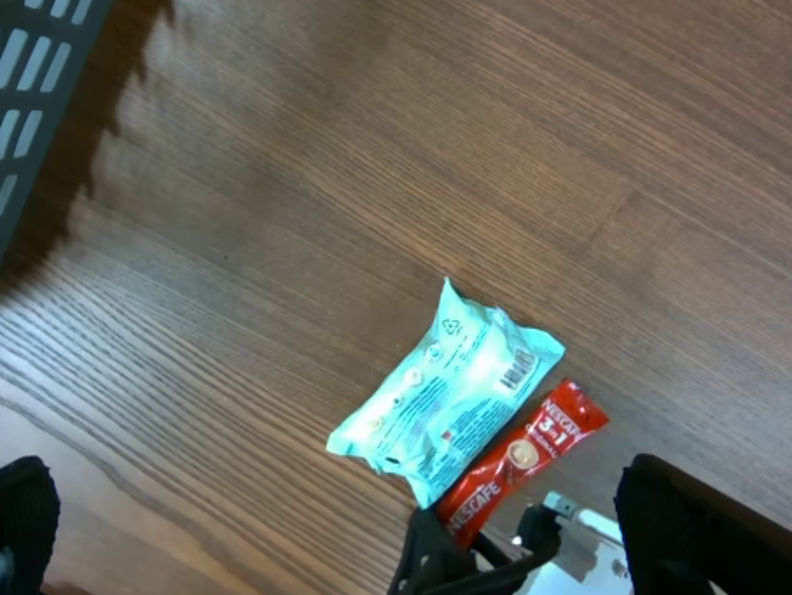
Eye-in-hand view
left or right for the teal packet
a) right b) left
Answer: a
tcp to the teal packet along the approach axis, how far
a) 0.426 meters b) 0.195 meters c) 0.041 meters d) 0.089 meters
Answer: b
